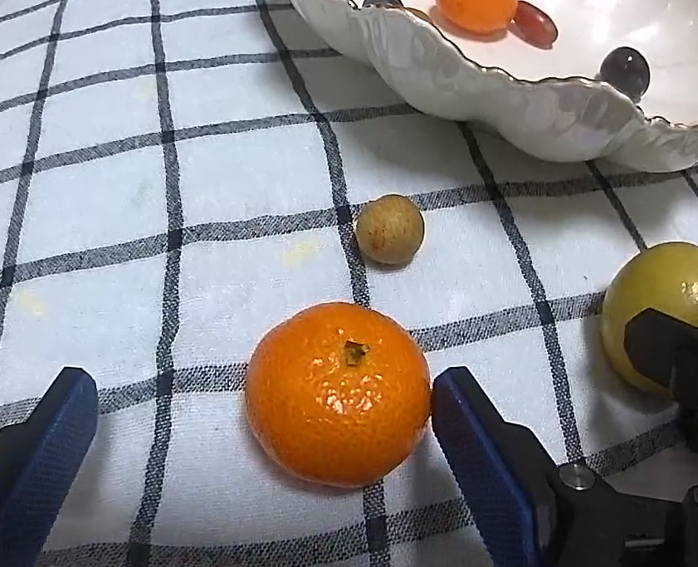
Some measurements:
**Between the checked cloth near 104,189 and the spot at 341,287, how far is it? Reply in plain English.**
Measured point to point, the spot at 341,287 and the checked cloth near 104,189 are 0.097 m apart.

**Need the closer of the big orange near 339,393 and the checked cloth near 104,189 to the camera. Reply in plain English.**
Of the big orange near 339,393 and the checked cloth near 104,189, the shallower in depth is the big orange.

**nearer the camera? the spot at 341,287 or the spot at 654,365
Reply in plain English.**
In the comparison between the spot at 341,287 and the spot at 654,365, the closer to the camera is the spot at 654,365.

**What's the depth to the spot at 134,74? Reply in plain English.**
The camera sees the spot at 134,74 at a depth of 0.213 m.

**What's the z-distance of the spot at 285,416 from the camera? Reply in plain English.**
From the lens, the spot at 285,416 is about 0.109 m away.

